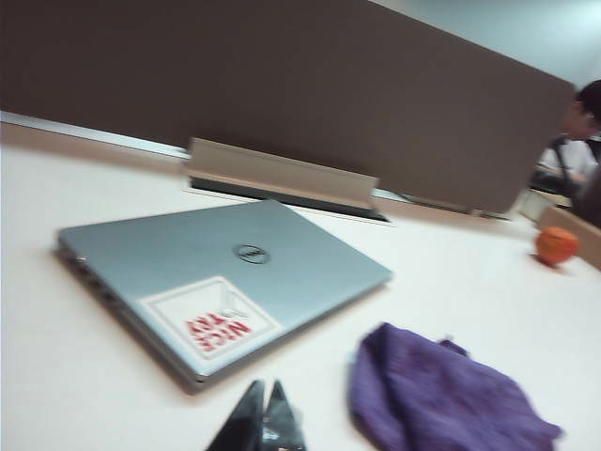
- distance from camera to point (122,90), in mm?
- 683 millimeters
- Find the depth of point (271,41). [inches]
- 27.5 inches
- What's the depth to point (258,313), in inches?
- 15.4 inches
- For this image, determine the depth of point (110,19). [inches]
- 24.8 inches
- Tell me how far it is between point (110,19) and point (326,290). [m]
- 0.513 meters
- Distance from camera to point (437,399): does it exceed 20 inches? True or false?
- false
